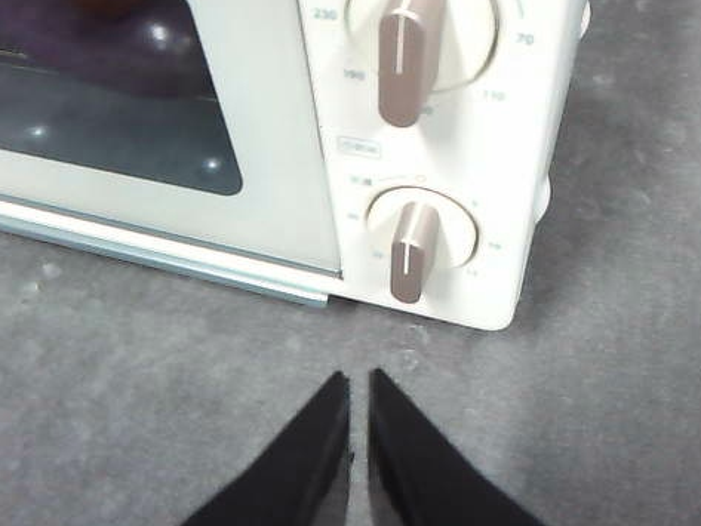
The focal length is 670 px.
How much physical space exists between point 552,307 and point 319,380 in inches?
4.02

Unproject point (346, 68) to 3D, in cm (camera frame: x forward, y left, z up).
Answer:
(17.0, 0.1, 5.0)

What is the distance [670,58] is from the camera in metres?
0.379

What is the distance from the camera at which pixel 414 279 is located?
202mm

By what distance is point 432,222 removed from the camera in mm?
197

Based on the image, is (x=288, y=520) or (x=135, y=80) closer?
(x=288, y=520)

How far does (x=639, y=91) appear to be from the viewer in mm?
364

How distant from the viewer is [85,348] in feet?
0.948

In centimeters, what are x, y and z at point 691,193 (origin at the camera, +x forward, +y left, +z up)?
(31.5, -16.1, 3.3)

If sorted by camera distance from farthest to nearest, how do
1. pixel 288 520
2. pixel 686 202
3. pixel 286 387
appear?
pixel 686 202, pixel 286 387, pixel 288 520

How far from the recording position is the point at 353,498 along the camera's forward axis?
0.241m

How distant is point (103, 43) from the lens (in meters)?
0.200

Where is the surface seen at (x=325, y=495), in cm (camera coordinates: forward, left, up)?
(8.8, 0.3, -3.0)

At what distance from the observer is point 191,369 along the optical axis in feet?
0.914

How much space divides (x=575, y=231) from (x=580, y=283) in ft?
0.097

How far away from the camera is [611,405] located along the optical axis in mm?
254

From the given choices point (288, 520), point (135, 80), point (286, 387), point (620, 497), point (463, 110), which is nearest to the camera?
point (288, 520)

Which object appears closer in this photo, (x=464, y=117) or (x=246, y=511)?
(x=246, y=511)

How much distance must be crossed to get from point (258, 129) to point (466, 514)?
0.502 feet

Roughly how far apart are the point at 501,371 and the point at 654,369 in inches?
2.29

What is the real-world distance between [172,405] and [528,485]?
138 mm

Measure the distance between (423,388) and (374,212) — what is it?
8.8cm

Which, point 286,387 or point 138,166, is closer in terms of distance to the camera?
point 138,166
